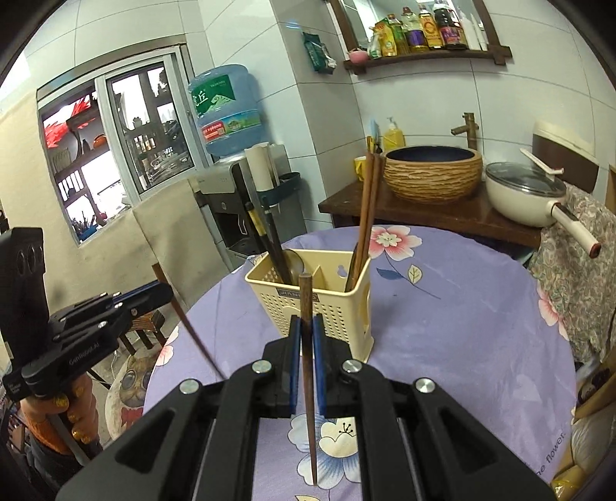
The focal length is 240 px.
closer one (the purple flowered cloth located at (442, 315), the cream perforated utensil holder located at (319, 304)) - the cream perforated utensil holder
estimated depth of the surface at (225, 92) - 672 mm
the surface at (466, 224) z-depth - 541 mm
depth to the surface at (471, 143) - 668 mm
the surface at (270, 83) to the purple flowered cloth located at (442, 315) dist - 973 mm
